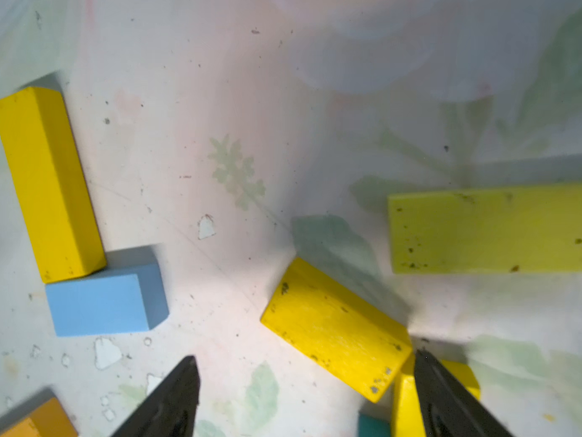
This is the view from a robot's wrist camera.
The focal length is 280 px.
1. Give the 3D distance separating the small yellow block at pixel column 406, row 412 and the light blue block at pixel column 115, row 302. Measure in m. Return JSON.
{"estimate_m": 0.143}
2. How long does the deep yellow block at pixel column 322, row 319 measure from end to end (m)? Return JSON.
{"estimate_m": 0.058}
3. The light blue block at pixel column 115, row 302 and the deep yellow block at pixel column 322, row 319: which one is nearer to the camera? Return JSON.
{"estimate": "deep yellow block"}
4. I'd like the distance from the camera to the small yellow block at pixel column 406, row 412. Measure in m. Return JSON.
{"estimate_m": 0.118}
